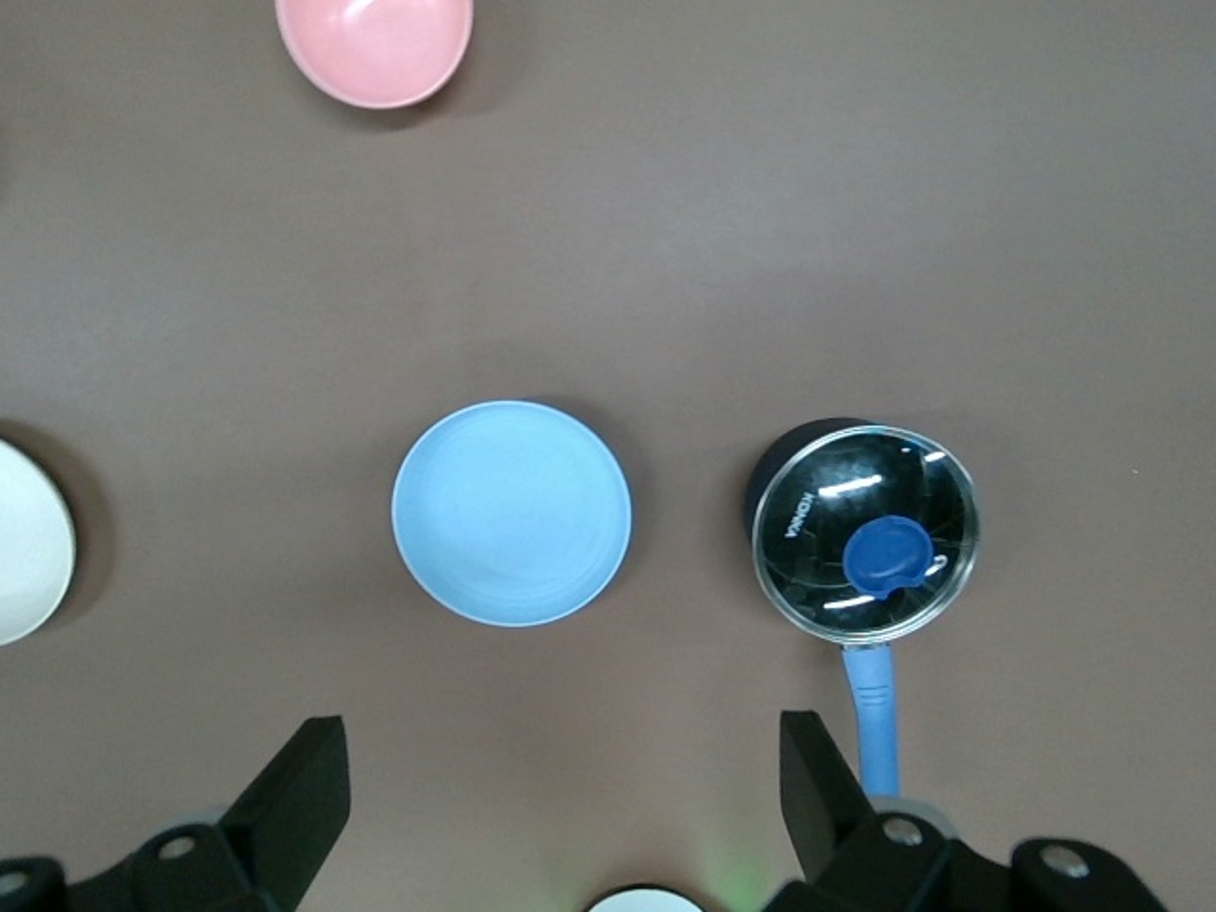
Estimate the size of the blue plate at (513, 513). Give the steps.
True size: about 20.1 cm
Opposite edges: (392, 513), (629, 513)
Size in pixels = 629 - 392 = 237 px
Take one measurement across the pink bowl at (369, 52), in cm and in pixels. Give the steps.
True size: about 12.8 cm
Opposite edges: (291, 54), (462, 54)
Size in pixels = 462 - 291 = 171 px
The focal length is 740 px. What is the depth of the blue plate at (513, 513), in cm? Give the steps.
Distance = focal length * true size / size in pixels = 740 * 20.1 / 237 = 62.8 cm
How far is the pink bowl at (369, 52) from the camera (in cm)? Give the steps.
Distance = focal length * true size / size in pixels = 740 * 12.8 / 171 = 55.4 cm
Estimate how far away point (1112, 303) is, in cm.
59.9
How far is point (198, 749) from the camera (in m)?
0.69
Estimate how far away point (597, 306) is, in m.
0.61
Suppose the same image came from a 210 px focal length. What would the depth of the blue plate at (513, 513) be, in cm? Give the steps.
Distance = focal length * true size / size in pixels = 210 * 20.1 / 237 = 17.8 cm
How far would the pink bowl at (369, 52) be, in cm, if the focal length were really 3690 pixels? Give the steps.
Distance = focal length * true size / size in pixels = 3690 * 12.8 / 171 = 276.2 cm
